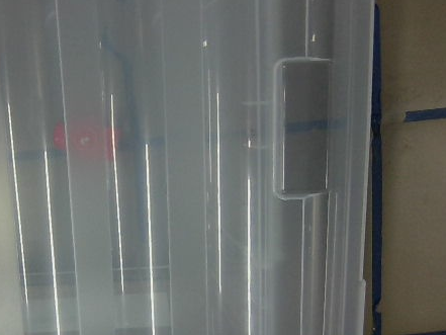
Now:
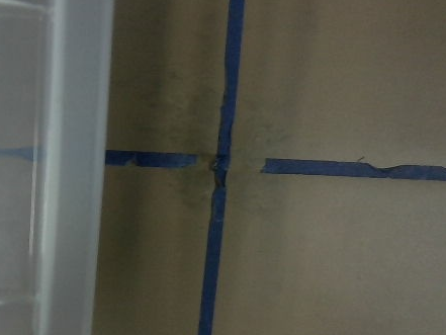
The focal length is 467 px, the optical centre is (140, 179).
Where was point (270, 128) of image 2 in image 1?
[406, 90]
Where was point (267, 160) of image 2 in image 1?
[407, 113]
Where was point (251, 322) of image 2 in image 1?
[408, 227]
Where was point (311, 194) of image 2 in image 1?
[440, 132]
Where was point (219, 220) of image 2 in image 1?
[379, 158]
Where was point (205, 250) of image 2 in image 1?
[371, 181]
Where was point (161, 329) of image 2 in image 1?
hidden
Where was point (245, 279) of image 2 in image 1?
[401, 197]
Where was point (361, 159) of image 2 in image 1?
out of view
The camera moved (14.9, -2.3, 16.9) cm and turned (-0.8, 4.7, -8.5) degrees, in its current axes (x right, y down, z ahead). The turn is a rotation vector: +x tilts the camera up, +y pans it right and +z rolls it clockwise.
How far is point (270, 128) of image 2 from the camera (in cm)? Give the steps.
In image 1: (406, 90)
Lens distortion: small
Without the rotation = (406, 90) rotated by (0.8, -4.7, 8.5) degrees = (368, 123)
Shift in x = 368 - 270 = 98 px
Pixels from centre = 368 - 140 = 228 px
Depth = (focal length * move right - pixels from centre * move ahead) / shift = (467 * 14.9 - 228 * 16.9) / 98 = (6958.3 - 3853.2) / 98 = 3105.1 / 98 = 31.7 cm
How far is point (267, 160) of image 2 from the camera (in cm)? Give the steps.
In image 1: (407, 113)
Lens distortion: small
Without the rotation = (407, 113) rotated by (0.8, -4.7, 8.5) degrees = (366, 145)
Shift in x = 366 - 267 = 99 px
Pixels from centre = 366 - 140 = 226 px
Depth = (focal length * move right - pixels from centre * move ahead) / shift = (467 * 14.9 - 226 * 16.9) / 99 = (6958.3 - 3819.4) / 99 = 3138.9 / 99 = 31.7 cm
